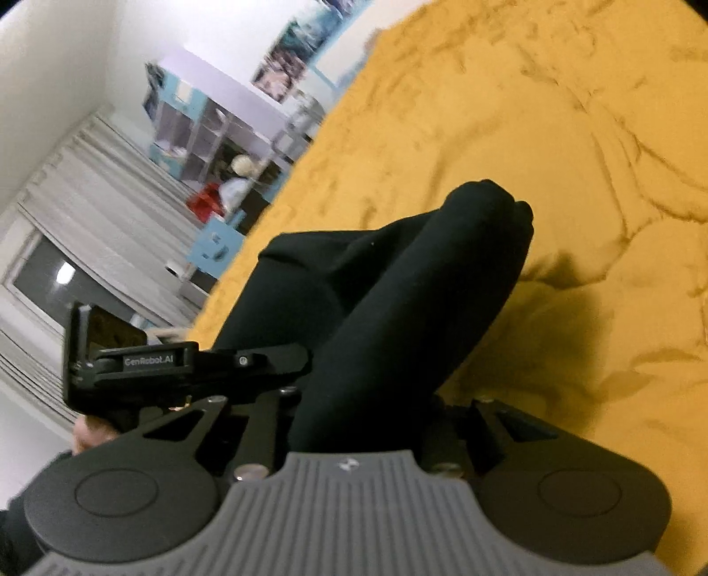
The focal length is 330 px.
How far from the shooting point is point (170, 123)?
7.495 feet

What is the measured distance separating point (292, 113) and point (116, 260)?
6.513 ft

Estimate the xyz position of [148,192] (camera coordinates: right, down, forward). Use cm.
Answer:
(-198.3, -100.7, 269.3)

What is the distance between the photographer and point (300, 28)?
155.5 centimetres

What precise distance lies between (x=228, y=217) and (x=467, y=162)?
2647 mm

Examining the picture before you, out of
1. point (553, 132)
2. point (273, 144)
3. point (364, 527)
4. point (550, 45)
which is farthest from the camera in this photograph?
point (273, 144)

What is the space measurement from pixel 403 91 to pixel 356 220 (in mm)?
705

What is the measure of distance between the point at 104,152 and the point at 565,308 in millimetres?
3757

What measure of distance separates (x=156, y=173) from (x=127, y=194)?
376 millimetres

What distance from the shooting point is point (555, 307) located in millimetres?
148

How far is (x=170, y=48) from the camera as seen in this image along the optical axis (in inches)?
71.03

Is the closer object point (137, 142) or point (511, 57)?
point (511, 57)

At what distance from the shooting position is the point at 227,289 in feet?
3.31

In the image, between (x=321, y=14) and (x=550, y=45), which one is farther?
(x=321, y=14)

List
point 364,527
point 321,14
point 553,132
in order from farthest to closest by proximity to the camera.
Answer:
point 321,14, point 553,132, point 364,527

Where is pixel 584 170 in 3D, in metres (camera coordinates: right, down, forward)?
(0.160, -0.086, 0.175)

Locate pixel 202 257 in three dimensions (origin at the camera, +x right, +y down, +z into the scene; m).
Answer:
(-1.093, -0.283, 2.263)

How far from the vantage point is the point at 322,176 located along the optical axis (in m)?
1.03

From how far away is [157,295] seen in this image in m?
2.63

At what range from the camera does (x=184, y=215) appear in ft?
9.49

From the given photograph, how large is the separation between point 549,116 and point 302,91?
7.382 feet

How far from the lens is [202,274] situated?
2619 millimetres

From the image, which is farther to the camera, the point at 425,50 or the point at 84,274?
the point at 84,274
